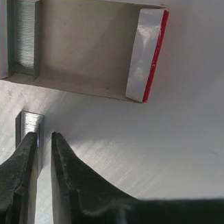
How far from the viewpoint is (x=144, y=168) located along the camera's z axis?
5.99 inches

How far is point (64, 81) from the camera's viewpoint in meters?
0.131

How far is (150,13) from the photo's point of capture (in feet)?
0.354

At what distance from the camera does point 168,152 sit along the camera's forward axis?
146mm

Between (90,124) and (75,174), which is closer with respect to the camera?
(75,174)

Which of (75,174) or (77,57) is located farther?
(77,57)

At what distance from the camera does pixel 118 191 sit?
0.265ft

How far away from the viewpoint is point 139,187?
15.8 centimetres

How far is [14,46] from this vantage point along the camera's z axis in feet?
0.410

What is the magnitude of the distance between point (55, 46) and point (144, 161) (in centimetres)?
7.0

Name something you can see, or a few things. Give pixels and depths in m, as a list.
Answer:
- longer strip (25,35): 0.123 m
- open box tray (84,42): 0.123 m

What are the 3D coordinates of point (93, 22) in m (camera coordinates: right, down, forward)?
(-0.008, -0.036, 0.119)

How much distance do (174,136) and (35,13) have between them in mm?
82

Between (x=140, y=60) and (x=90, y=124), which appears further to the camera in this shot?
(x=90, y=124)

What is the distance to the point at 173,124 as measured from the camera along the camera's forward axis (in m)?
0.139

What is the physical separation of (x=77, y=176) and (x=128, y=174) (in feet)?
0.228

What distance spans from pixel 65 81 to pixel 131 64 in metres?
0.031

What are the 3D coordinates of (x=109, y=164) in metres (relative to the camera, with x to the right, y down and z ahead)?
(-0.002, 0.027, 0.154)
